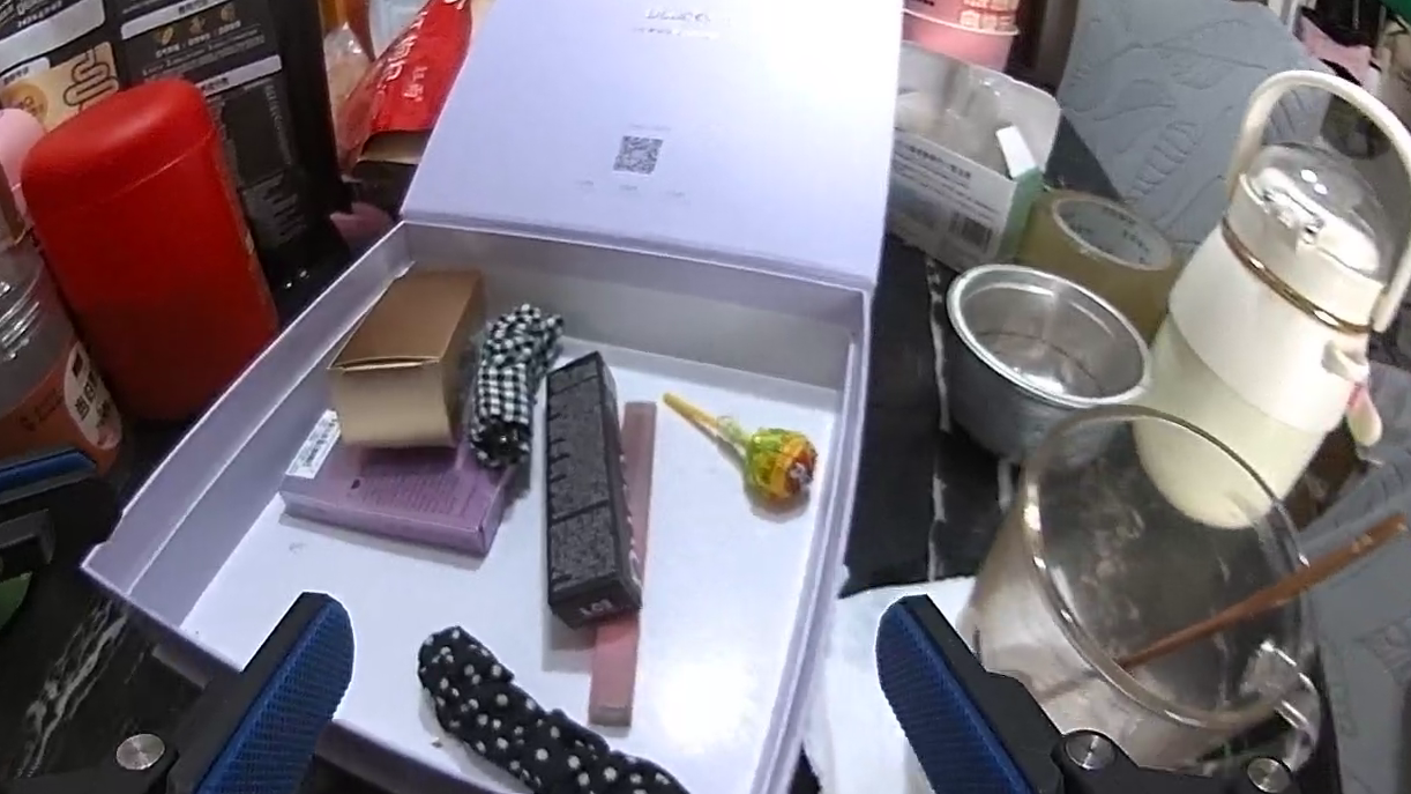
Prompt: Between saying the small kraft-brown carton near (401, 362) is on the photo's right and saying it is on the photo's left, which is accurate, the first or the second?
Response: The second

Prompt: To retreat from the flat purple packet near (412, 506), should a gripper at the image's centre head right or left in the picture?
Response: Right

